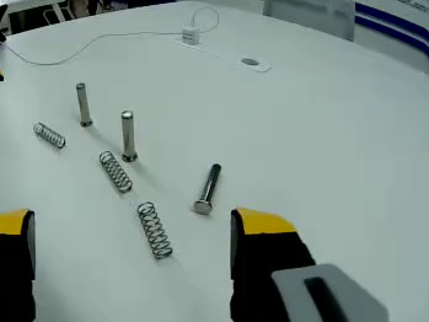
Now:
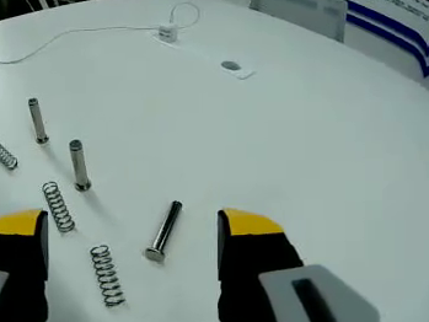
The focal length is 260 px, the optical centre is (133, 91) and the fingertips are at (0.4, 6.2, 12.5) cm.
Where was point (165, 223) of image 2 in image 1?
[209, 179]
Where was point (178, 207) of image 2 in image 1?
[218, 169]
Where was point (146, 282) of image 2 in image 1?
[194, 234]
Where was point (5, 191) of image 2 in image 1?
[54, 167]
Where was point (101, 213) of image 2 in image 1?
[148, 179]
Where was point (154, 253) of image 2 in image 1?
[202, 205]
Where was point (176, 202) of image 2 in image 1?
[216, 165]
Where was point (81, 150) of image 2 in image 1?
[132, 120]
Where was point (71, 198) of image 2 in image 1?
[124, 166]
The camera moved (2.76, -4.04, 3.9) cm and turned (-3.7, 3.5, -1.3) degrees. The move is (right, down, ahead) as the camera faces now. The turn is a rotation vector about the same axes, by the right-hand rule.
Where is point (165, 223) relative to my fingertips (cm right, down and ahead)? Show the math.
In image 1: (209, 179)
Lens distortion: too large to triangulate
Depth ≈ 20.0 cm
Right of the camera ≈ 2.7 cm
Down from the camera ≈ 11.3 cm
From the fingertips = (right, down, depth) - fingertips = (2.7, 11.3, 20.0) - (0.4, 6.2, 12.5) = (2.3, 5.1, 7.5) cm
Between the fingers? no
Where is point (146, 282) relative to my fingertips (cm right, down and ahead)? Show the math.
In image 1: (194, 234)
Lens distortion: too large to triangulate
Depth ≈ 16.1 cm
Right of the camera ≈ 1.0 cm
Down from the camera ≈ 14.8 cm
From the fingertips = (right, down, depth) - fingertips = (1.0, 14.8, 16.1) - (0.4, 6.2, 12.5) = (0.6, 8.6, 3.6) cm
Between the fingers? no
